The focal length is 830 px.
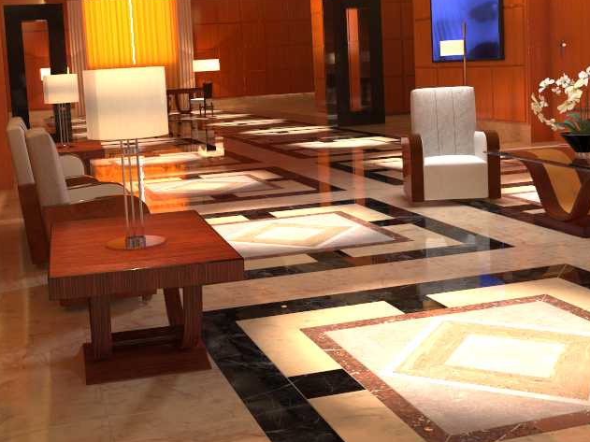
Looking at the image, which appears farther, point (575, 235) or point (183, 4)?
point (183, 4)

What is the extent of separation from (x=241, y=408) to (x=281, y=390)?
0.22 meters

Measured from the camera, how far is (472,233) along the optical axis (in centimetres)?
593

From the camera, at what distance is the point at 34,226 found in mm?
5284

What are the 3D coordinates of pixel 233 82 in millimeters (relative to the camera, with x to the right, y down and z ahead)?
(-2000, -4497, 26643)

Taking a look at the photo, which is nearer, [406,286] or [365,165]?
[406,286]

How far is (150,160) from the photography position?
11.6 metres

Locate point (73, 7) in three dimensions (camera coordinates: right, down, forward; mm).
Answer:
(-6760, -6524, 24494)

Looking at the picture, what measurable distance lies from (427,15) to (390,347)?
424 inches

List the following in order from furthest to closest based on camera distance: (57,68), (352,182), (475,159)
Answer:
(57,68)
(352,182)
(475,159)

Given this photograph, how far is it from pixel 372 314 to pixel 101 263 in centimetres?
155

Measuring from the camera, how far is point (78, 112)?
25.1 metres

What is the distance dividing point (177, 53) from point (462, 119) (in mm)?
19744

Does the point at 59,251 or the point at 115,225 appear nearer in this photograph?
the point at 59,251

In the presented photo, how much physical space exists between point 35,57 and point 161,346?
74.7 ft

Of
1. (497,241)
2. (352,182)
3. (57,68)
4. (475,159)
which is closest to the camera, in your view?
(497,241)

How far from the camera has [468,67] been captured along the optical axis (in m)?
12.6

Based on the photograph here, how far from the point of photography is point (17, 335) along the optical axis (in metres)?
4.04

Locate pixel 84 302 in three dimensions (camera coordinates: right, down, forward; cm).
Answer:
(-112, 43, 439)

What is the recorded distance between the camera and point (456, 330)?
154 inches

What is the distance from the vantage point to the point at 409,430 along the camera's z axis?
2.90 m

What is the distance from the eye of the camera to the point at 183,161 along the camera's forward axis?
37.0ft

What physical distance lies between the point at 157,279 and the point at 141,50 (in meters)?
23.4
